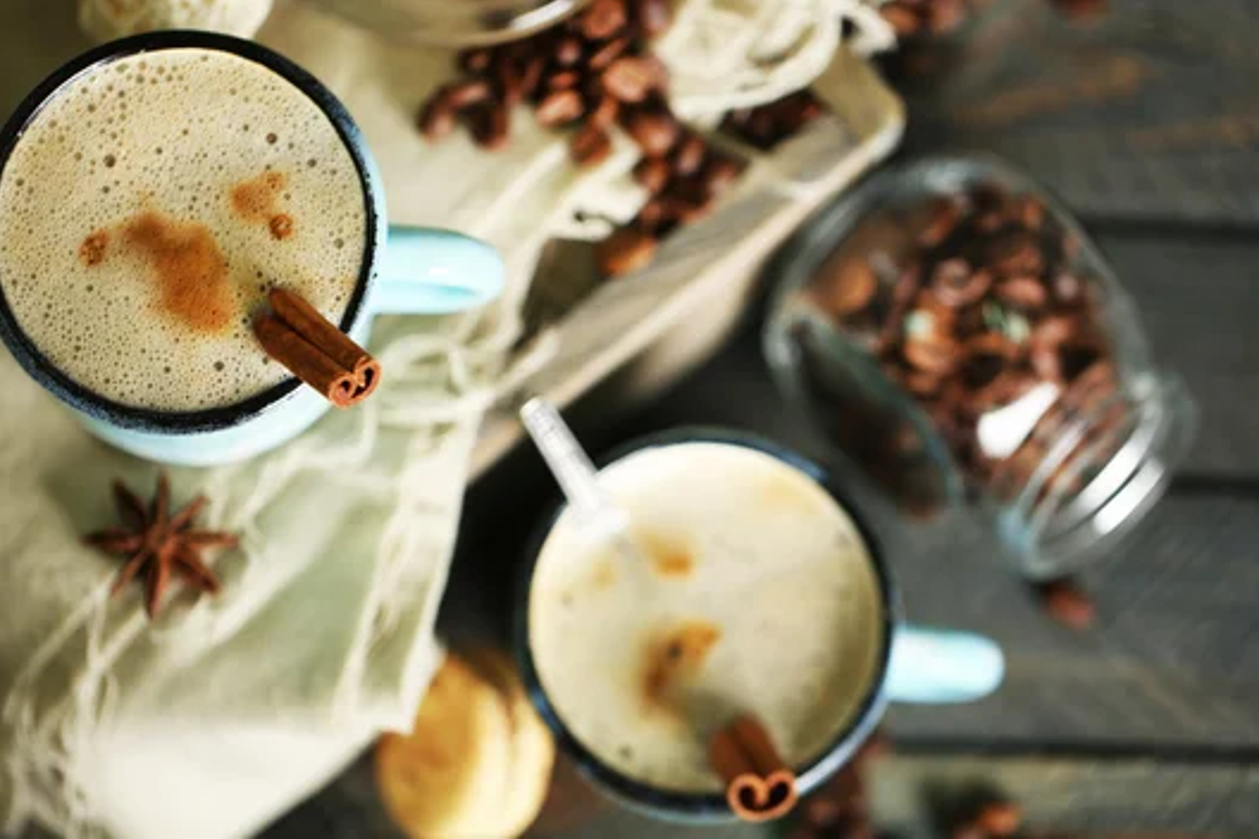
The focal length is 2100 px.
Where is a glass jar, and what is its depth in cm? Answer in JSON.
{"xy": [978, 358], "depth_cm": 55.2}
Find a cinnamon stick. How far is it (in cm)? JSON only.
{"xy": [315, 349], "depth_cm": 41.6}
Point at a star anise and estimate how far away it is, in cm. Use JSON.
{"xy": [160, 544], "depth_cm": 47.7}
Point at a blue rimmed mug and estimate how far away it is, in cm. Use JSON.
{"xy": [284, 404], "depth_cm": 43.2}
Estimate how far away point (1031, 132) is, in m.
0.608
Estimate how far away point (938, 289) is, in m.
0.555
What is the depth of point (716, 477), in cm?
53.8
